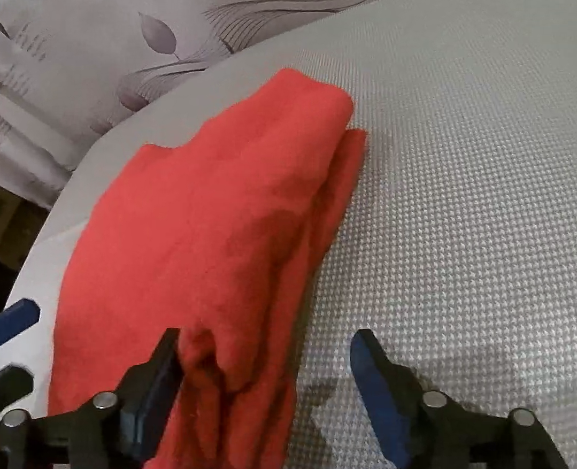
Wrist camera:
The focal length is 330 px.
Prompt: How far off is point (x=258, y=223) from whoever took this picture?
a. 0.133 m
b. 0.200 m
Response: a.

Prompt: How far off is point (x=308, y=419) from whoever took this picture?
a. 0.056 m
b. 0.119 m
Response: b.

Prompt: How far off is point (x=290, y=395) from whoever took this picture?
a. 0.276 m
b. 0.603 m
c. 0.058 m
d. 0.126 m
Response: d.

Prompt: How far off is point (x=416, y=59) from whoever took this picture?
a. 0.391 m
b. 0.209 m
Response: b.

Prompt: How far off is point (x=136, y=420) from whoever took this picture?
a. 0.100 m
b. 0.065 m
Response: b.

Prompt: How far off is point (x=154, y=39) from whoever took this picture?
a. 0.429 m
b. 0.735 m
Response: a.

